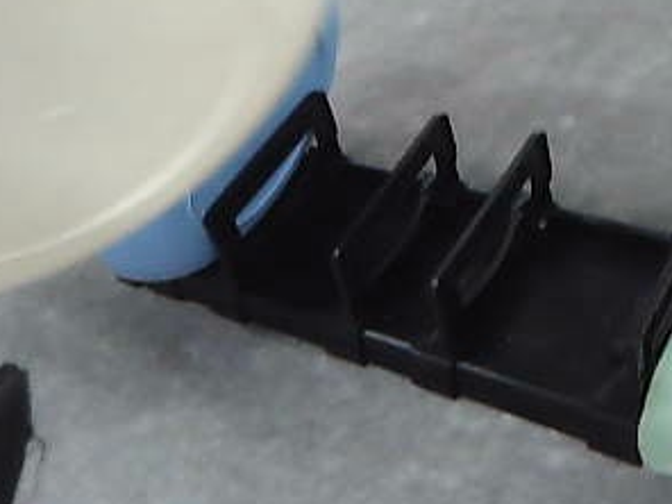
- How far back from the lens is the point at 584,171, in millimeters?
= 565
- depth from camera for the point at 112,150
Answer in millimeters.
= 317
- dist the point at 384,3 to the point at 255,334, in millimeters?
= 305
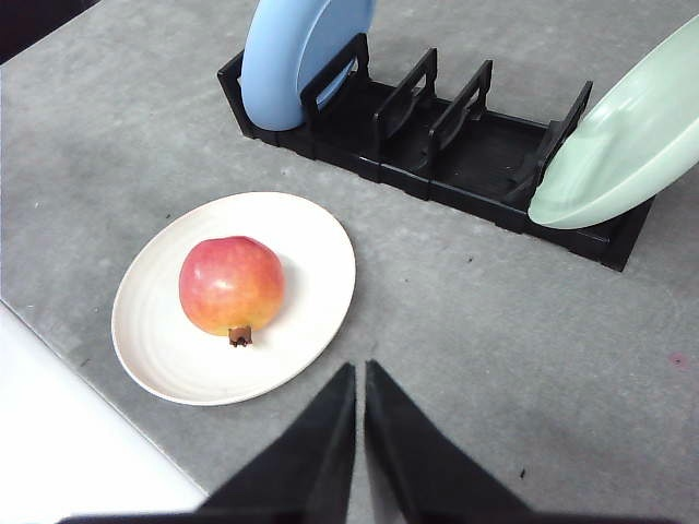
- How far back from the lens is the pomegranate at pixel 232,285, in millimeters?
= 342
- depth from camera for the point at 40,210
Answer in millimeters.
= 531
- dist the point at 410,63 to the pomegranate at pixel 232,285, in millimeters?
= 375
